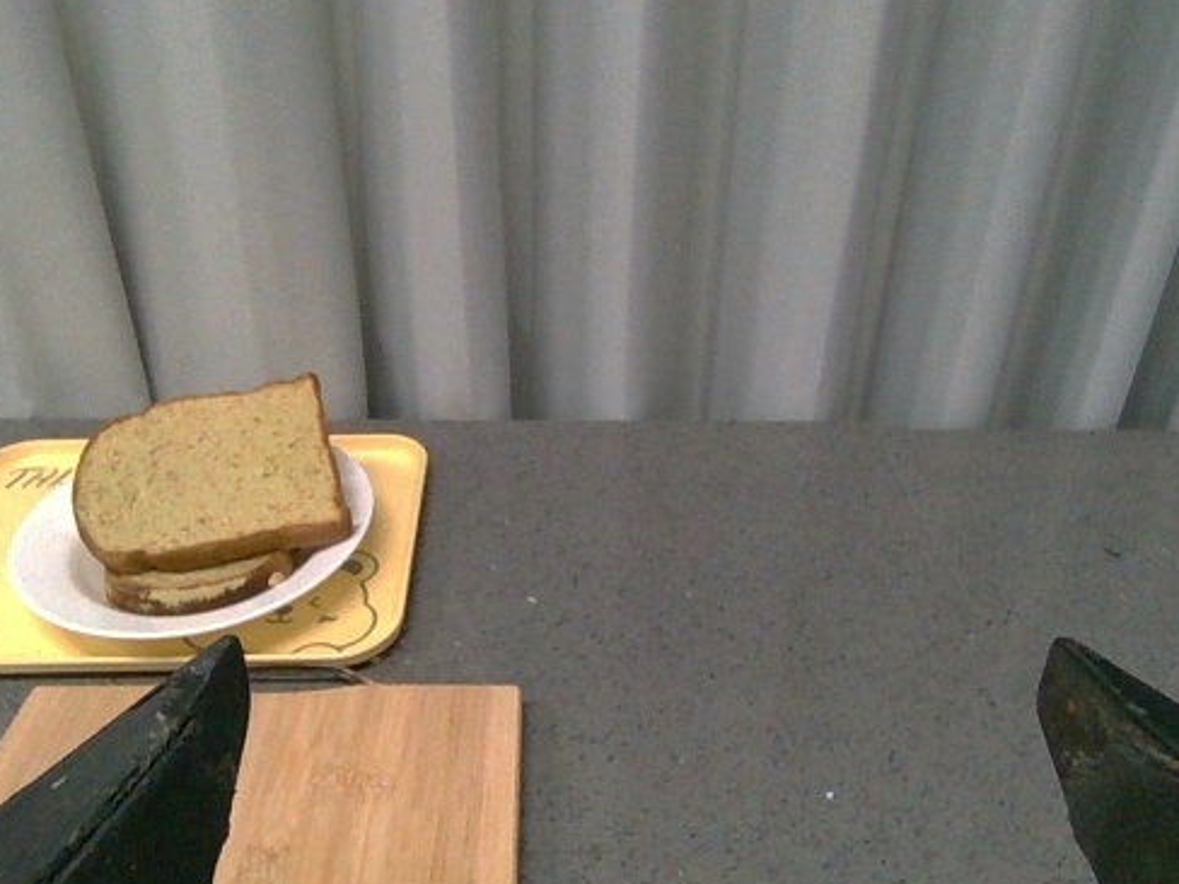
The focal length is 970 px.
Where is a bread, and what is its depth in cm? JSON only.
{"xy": [201, 481], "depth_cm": 51.3}
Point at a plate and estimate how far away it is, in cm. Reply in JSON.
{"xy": [56, 578], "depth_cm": 51.8}
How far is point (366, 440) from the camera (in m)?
0.697
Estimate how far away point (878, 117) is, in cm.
63.2
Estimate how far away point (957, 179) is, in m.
0.666
